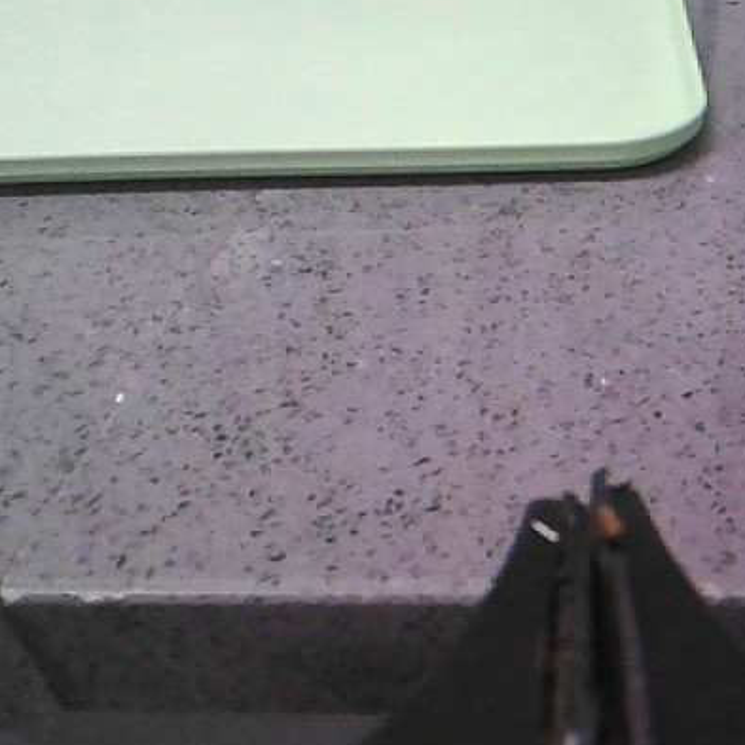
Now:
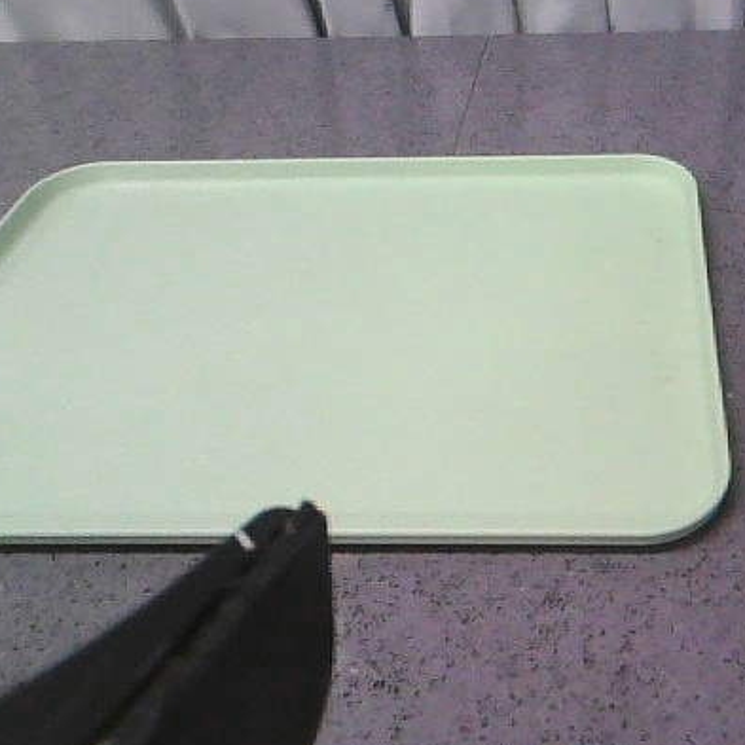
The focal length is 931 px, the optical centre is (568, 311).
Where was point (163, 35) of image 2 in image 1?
out of view
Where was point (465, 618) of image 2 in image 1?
[407, 226]
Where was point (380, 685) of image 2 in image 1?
[306, 271]
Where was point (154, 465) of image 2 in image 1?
[69, 134]
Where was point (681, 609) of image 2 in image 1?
[652, 213]
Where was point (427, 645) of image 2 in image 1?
[363, 244]
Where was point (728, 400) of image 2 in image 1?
[705, 85]
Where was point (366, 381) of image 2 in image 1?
[311, 79]
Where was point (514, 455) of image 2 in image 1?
[470, 120]
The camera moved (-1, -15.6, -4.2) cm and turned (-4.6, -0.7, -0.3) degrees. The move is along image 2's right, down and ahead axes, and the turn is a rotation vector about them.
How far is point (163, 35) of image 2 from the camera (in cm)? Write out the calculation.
In image 1: out of view, so can't triangulate
Depth ≈ 72.0 cm
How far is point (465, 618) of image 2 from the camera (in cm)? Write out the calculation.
In image 1: (407, 226)
Lens distortion: small
Without the rotation = (407, 226) rotated by (4.6, 0.7, 0.3) degrees = (418, 149)
Parallax in y = 149 - 618 = -469 px
Pixels from centre = 149 - 311 = -162 px
Depth = (focal length · move down - pixels from centre · move ahead) / parallax = (931 · (-15.6) - (-162) · (-4.2)) / (-469) = (-14523.6 - 680.4) / (-469) = -15204 / (-469) = 32.4 cm
